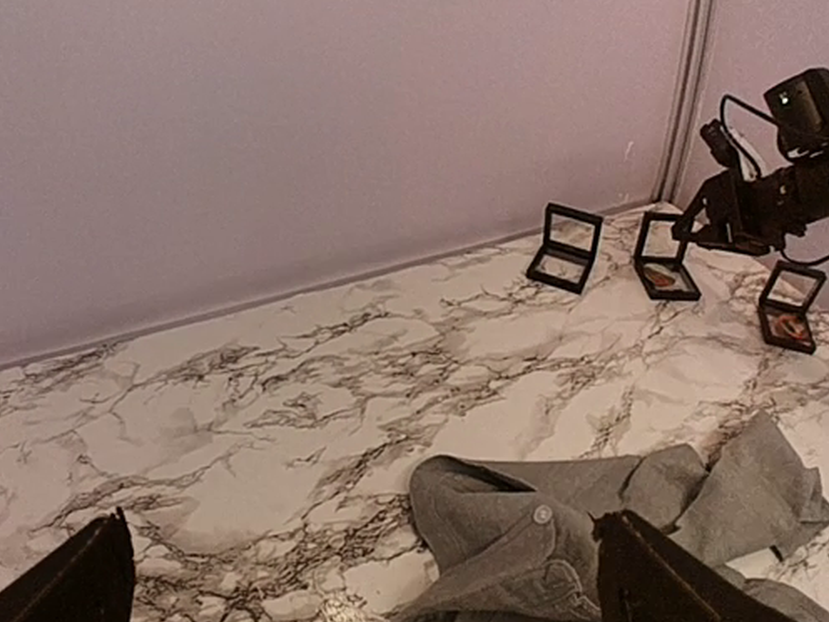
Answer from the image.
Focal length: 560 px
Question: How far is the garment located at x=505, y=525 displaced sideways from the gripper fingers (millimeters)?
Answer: 91 millimeters to the right

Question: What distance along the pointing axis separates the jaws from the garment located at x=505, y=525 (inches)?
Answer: 6.3 inches

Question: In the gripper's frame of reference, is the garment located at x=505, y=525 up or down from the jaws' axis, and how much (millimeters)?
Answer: 199 millimeters down

